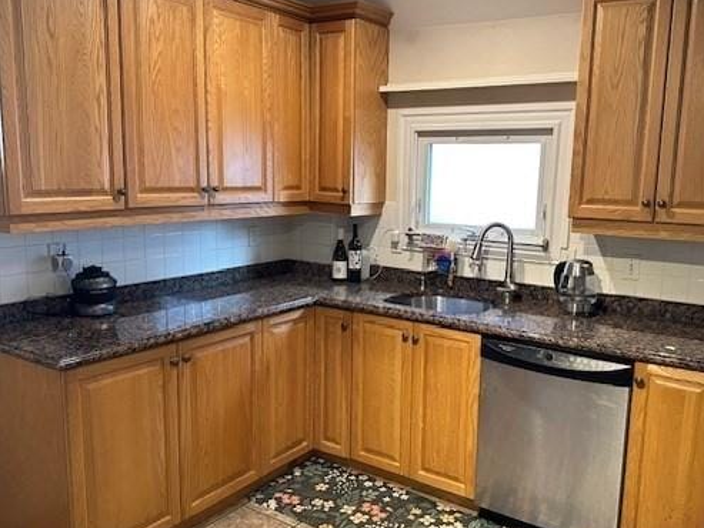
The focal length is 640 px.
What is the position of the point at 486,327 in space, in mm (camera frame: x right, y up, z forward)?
(565, -267, 2676)

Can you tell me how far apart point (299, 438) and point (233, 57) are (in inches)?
73.9

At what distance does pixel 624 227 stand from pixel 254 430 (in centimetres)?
186

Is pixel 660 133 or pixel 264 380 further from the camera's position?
pixel 264 380

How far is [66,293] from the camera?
280 cm

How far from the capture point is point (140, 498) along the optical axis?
8.23ft

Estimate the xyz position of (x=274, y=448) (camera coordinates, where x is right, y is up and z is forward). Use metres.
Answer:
(-0.37, -0.89, 3.13)

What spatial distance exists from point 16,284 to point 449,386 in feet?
6.03

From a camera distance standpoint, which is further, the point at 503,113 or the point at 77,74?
the point at 503,113

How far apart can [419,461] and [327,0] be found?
2.44 meters

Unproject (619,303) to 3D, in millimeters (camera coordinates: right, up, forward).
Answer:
(1221, -179, 2877)

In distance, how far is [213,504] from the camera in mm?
2823

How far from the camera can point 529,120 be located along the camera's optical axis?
10.1 feet

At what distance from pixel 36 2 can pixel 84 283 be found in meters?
1.05

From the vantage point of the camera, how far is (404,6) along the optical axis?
3318 millimetres

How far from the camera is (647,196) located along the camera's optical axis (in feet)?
8.17

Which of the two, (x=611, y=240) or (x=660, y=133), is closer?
(x=660, y=133)

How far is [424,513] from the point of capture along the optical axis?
2.87m

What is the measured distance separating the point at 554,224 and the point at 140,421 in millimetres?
2027

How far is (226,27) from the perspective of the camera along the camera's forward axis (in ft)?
9.63

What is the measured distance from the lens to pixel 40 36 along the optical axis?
7.55 feet
